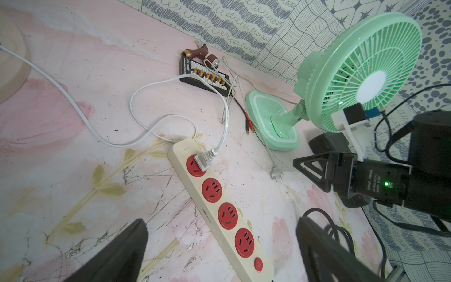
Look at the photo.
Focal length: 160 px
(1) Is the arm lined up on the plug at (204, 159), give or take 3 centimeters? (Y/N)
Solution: N.
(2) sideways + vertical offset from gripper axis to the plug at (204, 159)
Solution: Left: 2.9 centimeters, down: 5.3 centimeters.
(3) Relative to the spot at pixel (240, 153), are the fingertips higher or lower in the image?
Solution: Lower.
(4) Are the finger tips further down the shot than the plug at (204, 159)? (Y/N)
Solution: Y.
